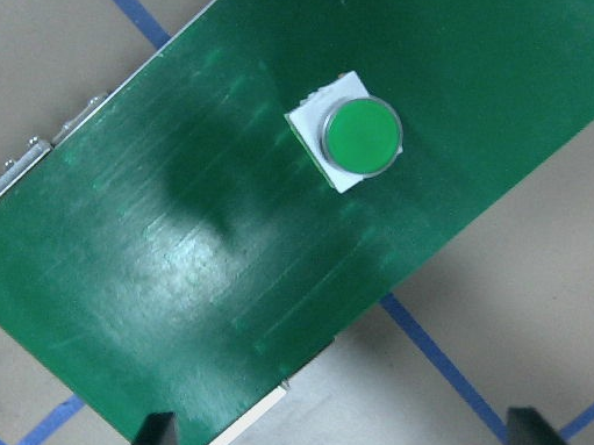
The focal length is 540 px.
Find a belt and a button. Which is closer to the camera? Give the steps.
Belt: pixel (212, 239), depth ~ 24.1 cm
Button: pixel (352, 140), depth ~ 21.8 cm
Comparison: 21.8 < 24.1
Closer to the camera: button
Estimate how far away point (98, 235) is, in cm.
23.7
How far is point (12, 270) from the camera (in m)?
0.237
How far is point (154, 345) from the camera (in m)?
0.250
